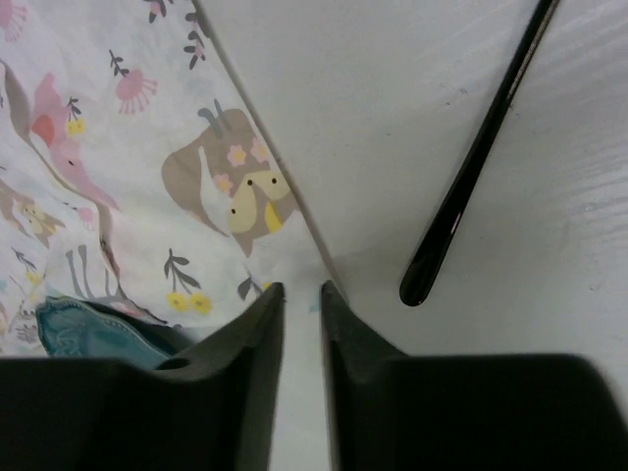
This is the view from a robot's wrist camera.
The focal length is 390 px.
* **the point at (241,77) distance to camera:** 146 millimetres
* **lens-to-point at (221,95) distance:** 154 millimetres
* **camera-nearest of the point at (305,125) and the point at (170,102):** the point at (305,125)
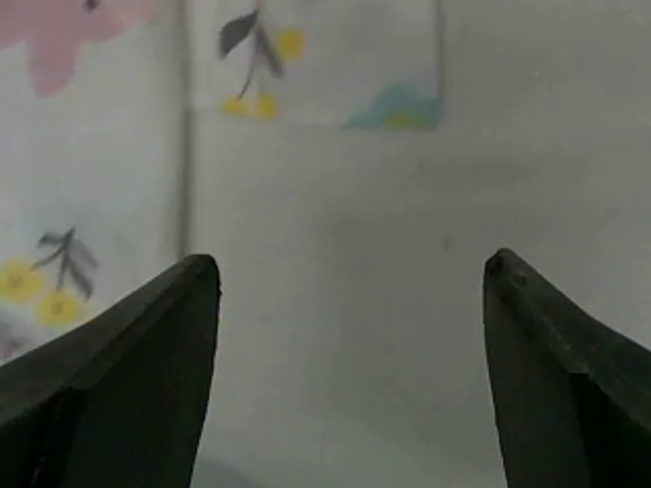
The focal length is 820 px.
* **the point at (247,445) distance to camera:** 247 millimetres
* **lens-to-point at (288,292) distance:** 218 millimetres
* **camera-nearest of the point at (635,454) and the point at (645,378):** the point at (635,454)
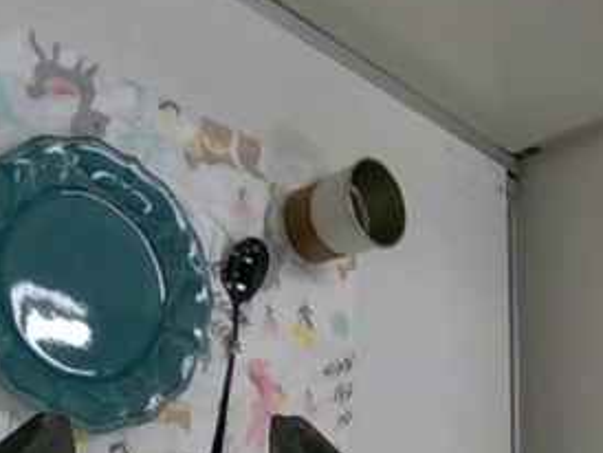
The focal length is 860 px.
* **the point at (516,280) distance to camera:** 1042 millimetres
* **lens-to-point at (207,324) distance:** 665 millimetres
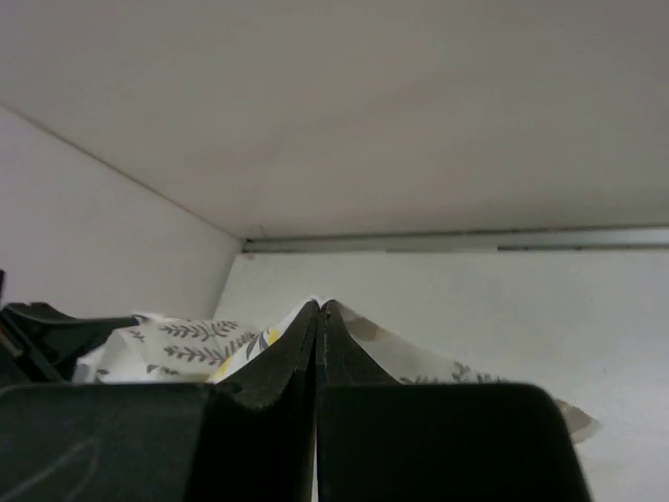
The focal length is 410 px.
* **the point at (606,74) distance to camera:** 334 millimetres
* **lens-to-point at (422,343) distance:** 599 millimetres
